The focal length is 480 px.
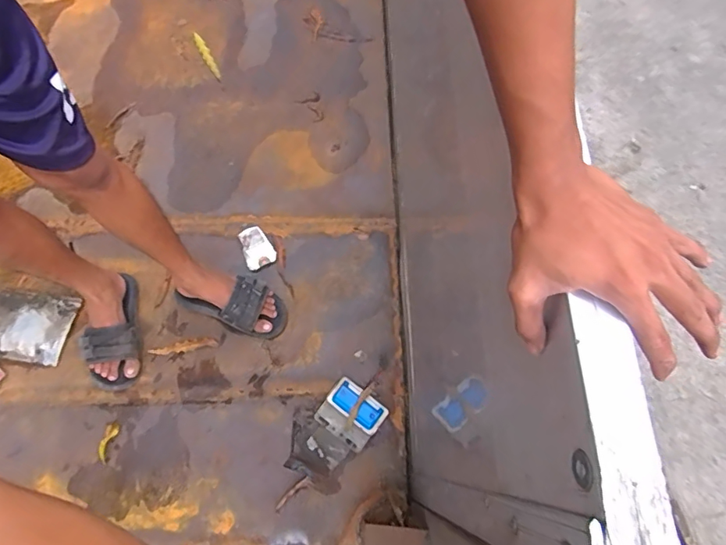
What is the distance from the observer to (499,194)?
1147 millimetres

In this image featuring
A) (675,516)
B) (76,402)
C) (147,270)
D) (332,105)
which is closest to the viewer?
(675,516)

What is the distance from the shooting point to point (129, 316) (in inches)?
41.25

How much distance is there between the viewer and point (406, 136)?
124.7 centimetres

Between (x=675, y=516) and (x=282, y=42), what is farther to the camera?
(x=282, y=42)

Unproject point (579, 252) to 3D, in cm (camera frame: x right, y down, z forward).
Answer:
(13.6, -1.3, 30.2)

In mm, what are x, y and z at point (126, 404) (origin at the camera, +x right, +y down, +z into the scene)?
(-498, 278, 1015)

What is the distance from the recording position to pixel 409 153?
1233mm

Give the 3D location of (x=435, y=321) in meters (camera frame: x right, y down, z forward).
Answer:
(0.162, 0.109, 1.076)

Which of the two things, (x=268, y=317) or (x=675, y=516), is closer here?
(x=675, y=516)

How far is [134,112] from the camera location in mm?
1245

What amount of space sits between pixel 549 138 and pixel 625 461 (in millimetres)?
193

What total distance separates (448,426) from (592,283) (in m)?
0.76

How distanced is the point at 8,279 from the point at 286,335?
2.100 feet

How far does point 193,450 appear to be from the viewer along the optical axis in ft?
3.25

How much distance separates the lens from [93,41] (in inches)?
51.71

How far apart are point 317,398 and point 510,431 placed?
652 millimetres

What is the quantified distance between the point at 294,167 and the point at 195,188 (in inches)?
9.84

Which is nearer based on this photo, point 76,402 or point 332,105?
point 76,402

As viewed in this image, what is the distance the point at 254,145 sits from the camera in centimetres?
123.2

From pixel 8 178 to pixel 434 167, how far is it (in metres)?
1.03

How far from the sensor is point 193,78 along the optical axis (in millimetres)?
1300

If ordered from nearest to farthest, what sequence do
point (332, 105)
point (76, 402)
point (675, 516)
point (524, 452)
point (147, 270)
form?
1. point (675, 516)
2. point (524, 452)
3. point (76, 402)
4. point (147, 270)
5. point (332, 105)
